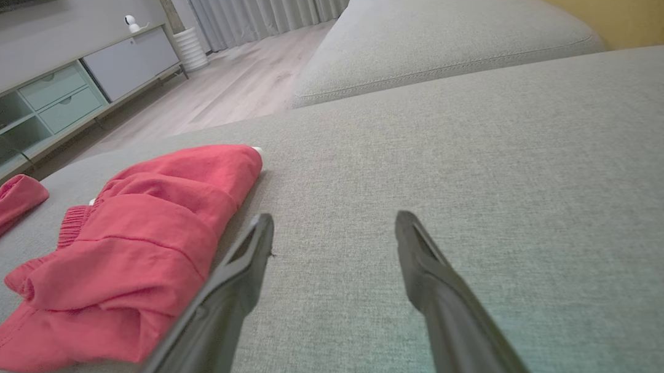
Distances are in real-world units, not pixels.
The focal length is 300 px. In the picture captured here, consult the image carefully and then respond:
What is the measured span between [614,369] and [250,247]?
14.1cm

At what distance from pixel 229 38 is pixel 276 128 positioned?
3968 mm

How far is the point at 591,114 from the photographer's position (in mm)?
220

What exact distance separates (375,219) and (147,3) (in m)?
3.724

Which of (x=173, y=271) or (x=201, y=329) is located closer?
(x=201, y=329)

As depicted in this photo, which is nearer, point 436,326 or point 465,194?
point 436,326

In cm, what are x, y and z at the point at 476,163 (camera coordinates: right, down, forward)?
(9.8, -1.6, 20.7)

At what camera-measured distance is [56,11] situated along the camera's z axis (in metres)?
2.112

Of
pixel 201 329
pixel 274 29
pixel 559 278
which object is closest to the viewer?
pixel 201 329

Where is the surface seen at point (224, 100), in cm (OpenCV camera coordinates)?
(-69.6, -55.7, 197.7)

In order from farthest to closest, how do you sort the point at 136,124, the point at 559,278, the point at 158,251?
the point at 136,124 > the point at 158,251 > the point at 559,278

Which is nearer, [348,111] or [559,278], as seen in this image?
[559,278]

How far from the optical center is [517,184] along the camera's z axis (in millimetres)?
184

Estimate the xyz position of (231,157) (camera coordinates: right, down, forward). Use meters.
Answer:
(-0.078, -0.022, 0.234)

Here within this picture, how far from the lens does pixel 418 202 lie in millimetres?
192

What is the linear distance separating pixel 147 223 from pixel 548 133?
0.268 metres

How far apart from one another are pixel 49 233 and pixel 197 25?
160.77 inches

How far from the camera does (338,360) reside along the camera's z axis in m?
0.135

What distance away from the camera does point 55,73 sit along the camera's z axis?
1786 mm

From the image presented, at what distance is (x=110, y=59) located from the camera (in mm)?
2132

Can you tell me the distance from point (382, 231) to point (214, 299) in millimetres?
124

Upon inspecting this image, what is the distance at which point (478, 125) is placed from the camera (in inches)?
9.57

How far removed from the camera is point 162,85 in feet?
9.851
